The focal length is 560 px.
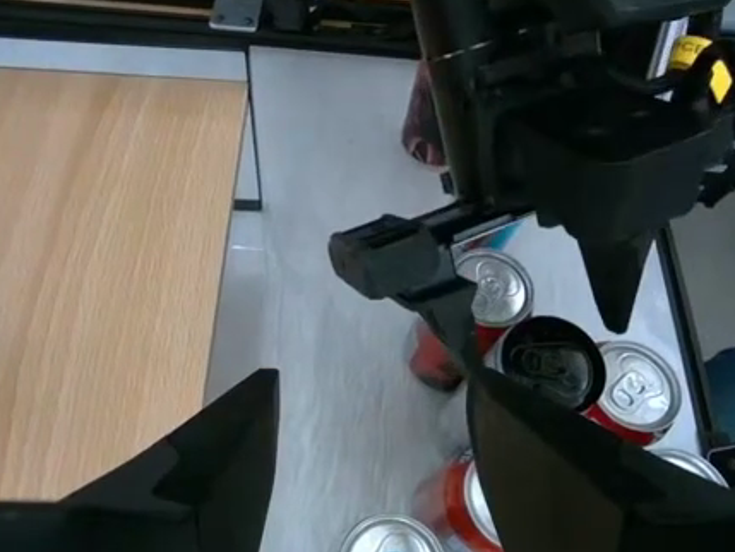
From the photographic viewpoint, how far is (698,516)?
0.057m

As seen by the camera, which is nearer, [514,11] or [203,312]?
[514,11]

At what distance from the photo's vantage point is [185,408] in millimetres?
264

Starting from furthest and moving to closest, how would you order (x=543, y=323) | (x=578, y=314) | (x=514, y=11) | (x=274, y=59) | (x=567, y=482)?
1. (x=274, y=59)
2. (x=578, y=314)
3. (x=543, y=323)
4. (x=514, y=11)
5. (x=567, y=482)

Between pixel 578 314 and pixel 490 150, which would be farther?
pixel 578 314

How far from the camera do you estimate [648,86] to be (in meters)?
0.211

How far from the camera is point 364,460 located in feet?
1.341

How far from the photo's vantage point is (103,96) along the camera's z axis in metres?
0.349

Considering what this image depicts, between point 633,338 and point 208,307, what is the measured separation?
36.7 centimetres

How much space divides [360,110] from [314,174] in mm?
94

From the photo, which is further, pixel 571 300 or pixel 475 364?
pixel 571 300

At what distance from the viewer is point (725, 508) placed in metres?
0.059

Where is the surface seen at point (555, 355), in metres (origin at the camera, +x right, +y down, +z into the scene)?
(0.097, 0.042, 0.296)

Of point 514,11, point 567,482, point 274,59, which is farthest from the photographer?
point 274,59

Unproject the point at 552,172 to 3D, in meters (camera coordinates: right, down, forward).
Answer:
(0.066, -0.037, 0.207)

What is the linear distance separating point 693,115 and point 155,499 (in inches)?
7.99

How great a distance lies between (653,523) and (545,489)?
0.069ft

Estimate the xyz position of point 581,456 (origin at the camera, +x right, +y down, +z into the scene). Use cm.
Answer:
(2.7, 2.3, 7.1)

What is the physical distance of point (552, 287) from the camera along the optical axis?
0.501 meters

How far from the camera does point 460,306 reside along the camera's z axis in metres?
0.247

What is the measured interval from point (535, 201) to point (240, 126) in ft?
0.676

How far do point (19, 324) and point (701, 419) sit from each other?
1.608 ft

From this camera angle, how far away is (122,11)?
0.583 metres
